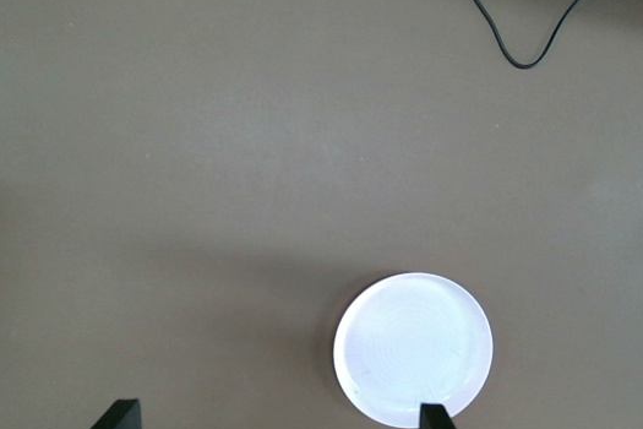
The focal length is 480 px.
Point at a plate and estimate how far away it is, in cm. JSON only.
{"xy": [414, 337], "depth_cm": 56.0}
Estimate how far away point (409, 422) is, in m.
0.567
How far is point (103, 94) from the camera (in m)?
0.524
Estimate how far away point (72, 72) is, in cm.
52.0
